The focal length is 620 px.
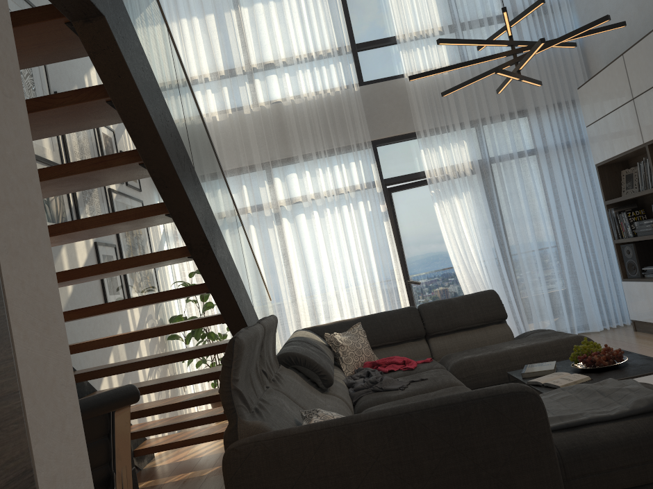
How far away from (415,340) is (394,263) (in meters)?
1.72

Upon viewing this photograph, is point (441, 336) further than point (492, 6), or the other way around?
point (492, 6)

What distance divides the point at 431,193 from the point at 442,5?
79.8 inches

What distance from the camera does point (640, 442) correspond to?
2.06 meters

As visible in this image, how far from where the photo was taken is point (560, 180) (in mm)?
6417

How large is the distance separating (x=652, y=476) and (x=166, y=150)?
2027 millimetres

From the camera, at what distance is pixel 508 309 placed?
6.30m

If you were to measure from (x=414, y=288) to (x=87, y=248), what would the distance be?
12.0 ft

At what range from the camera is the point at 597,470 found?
2046mm

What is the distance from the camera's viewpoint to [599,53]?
6237 millimetres

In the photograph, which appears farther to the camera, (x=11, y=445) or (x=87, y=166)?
(x=87, y=166)

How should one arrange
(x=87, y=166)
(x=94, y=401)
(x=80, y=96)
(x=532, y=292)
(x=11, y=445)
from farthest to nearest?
(x=532, y=292)
(x=87, y=166)
(x=80, y=96)
(x=94, y=401)
(x=11, y=445)

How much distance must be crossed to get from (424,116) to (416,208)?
1.04 m

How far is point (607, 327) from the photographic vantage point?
6.34 metres

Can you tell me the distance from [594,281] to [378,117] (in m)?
2.87

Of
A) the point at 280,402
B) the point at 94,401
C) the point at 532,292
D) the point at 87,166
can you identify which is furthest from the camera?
the point at 532,292

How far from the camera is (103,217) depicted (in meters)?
2.58

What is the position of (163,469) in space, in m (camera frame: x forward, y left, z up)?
(4.50, 1.18, -1.63)

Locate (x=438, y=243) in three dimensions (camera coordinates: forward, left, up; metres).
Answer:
(6.85, -1.25, 0.02)

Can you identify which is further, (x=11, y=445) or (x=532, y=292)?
(x=532, y=292)

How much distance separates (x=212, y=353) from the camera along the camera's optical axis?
3544 mm

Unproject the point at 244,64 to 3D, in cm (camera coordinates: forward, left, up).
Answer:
(659, 88, 193)

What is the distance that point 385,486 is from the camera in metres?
1.95
